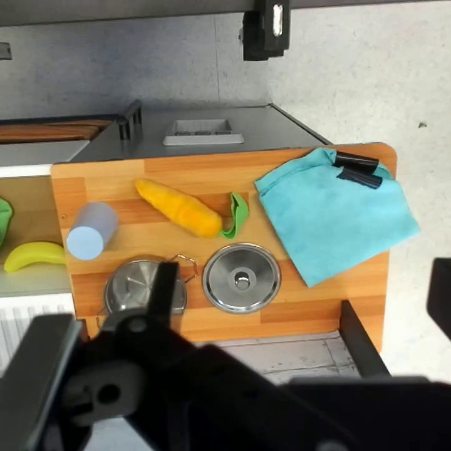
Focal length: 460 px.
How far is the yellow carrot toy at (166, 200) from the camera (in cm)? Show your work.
Physical span ≈ 11.1 cm
Edge pixels: (134, 182), (221, 231)
Span in the image = sqrt((221 - 134)^2 + (231 - 182)^2) = 100 px
Distance = focal length * physical span / span in the image = 460 * 11.1 / 100 = 51.1 cm
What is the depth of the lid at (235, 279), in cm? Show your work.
Physical span ≈ 9.5 cm
Edge pixels: (203, 284), (279, 273)
Span in the image = sqrt((279 - 203)^2 + (284 - 273)^2) = 77 px
Distance = focal length * physical span / span in the image = 460 * 9.5 / 77 = 56.8 cm
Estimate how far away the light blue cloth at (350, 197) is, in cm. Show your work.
Physical span ≈ 14.2 cm
Edge pixels: (278, 236), (391, 177)
Span in the image = sqrt((391 - 278)^2 + (236 - 177)^2) = 127 px
Distance = focal length * physical span / span in the image = 460 * 14.2 / 127 = 51.4 cm
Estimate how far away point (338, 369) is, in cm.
51.7
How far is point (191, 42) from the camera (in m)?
1.001
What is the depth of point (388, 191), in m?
0.517
